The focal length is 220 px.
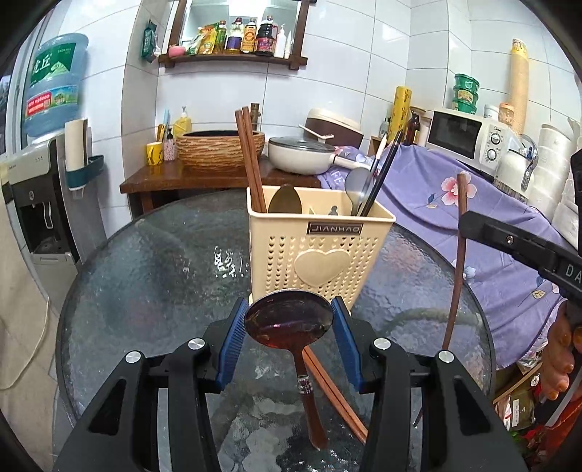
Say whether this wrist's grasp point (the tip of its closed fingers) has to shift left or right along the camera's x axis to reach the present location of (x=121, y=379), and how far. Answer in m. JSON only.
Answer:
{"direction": "left", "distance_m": 0.056}

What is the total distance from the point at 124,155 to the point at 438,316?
1.091 meters

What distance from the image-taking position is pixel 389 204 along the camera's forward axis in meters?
0.799

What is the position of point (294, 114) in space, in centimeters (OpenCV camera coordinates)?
(1.9, -71.9, 108.9)

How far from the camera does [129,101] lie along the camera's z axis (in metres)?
0.584

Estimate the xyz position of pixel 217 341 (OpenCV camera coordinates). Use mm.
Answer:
(-30, 39, 81)

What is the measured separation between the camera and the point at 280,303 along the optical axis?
11.1 cm

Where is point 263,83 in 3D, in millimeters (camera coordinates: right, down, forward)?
(-142, -854, 954)

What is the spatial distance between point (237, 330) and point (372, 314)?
25.9 centimetres

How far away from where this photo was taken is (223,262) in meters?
0.364

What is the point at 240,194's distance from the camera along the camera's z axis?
0.628 metres

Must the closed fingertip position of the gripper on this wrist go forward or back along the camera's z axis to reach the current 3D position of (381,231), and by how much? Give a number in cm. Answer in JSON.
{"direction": "forward", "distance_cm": 7.5}

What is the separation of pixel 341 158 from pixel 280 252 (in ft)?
2.450

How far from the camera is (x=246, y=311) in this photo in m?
0.110

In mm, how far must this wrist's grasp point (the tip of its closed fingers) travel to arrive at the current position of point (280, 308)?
20

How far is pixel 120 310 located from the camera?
235 millimetres

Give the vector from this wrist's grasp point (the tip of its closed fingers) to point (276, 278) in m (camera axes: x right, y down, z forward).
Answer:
(-0.013, -0.002, 0.085)

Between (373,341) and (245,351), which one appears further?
(245,351)

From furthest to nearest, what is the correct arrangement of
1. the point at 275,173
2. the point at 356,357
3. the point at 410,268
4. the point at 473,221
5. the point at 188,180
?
1. the point at 275,173
2. the point at 188,180
3. the point at 410,268
4. the point at 473,221
5. the point at 356,357

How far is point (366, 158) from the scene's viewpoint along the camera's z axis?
0.841 meters

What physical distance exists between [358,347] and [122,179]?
3.226 feet

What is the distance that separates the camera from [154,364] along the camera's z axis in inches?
2.55

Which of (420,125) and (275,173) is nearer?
(275,173)

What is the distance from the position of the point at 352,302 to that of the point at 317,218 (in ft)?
0.453

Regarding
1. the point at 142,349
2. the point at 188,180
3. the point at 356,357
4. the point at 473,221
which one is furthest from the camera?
the point at 188,180

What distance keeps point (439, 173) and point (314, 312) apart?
3.213 ft

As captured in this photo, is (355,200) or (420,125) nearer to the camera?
(355,200)
